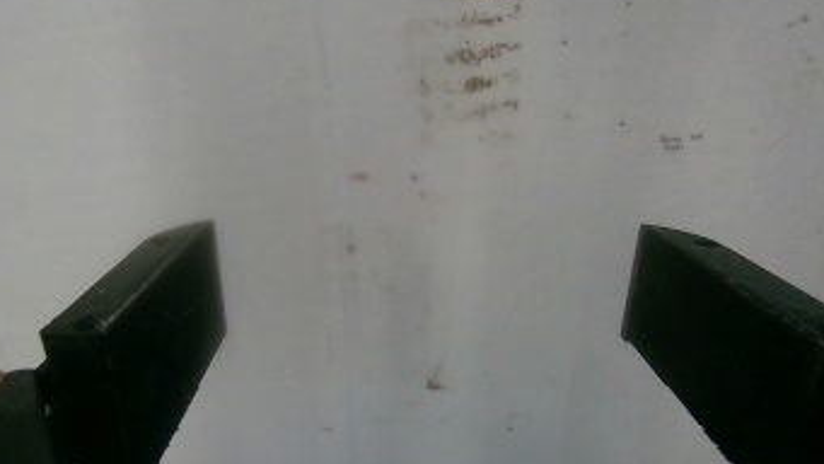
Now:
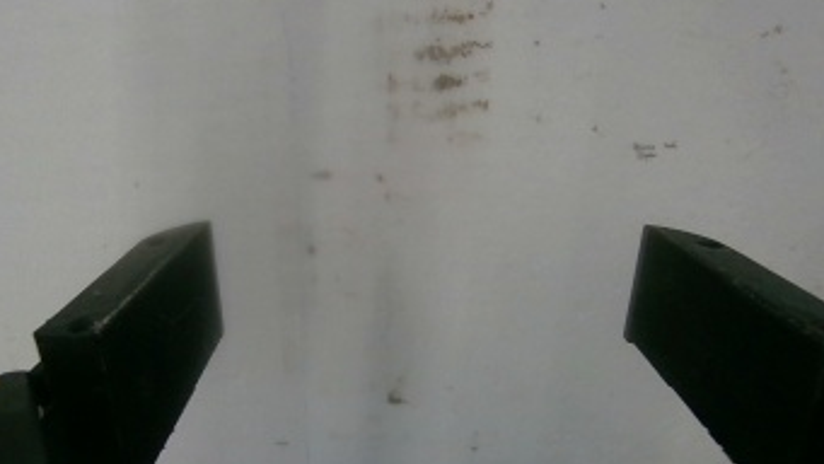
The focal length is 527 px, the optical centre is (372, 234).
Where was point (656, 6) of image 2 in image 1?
[681, 1]
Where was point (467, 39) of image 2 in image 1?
[496, 41]
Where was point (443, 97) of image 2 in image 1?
[474, 98]
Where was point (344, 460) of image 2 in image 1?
[386, 443]
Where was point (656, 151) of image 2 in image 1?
[682, 142]
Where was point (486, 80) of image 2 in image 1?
[516, 81]
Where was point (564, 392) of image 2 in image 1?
[595, 374]
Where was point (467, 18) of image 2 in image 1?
[496, 20]
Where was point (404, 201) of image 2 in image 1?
[438, 199]
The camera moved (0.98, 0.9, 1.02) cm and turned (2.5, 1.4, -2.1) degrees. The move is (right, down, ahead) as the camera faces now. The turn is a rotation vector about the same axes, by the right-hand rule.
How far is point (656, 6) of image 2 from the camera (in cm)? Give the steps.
In image 1: (681, 1)
Lens distortion: small
Without the rotation = (681, 1) rotated by (-2.5, -1.4, 2.1) degrees = (666, 42)
Shift in y = 42 - 6 = 36 px
Pixels from centre = 42 - 234 = -192 px
Depth = (focal length * move down - pixels from centre * move ahead) / shift = (527 * 0.9 - (-192) * 1.02) / 36 = (474.3 - (-195.84)) / 36 = 670.14 / 36 = 18.6 cm
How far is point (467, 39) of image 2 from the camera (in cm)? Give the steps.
In image 1: (496, 41)
Lens distortion: small
Without the rotation = (496, 41) rotated by (-2.5, -1.4, 2.1) degrees = (487, 72)
Shift in y = 72 - 39 = 33 px
Pixels from centre = 72 - 234 = -162 px
Depth = (focal length * move down - pixels from centre * move ahead) / shift = (527 * 0.9 - (-162) * 1.02) / 33 = (474.3 - (-165.24)) / 33 = 639.54 / 33 = 19.4 cm
